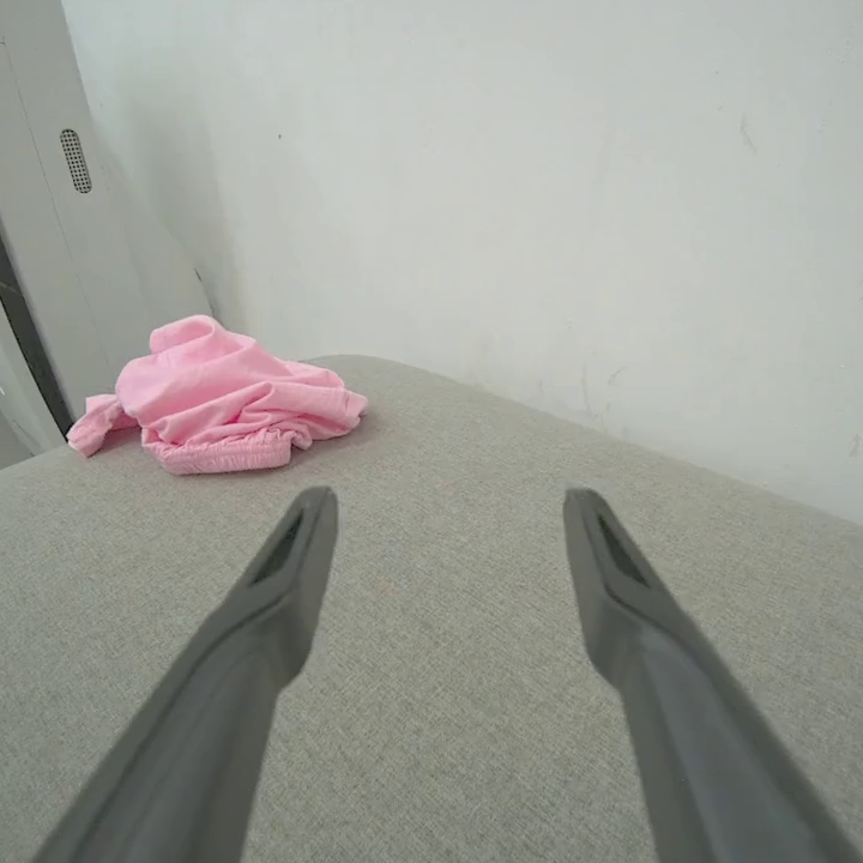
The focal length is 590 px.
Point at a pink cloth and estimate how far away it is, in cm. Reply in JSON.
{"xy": [224, 403], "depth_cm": 40.9}
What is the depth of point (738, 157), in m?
0.469
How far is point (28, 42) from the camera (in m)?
0.743
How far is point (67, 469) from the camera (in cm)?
45.4
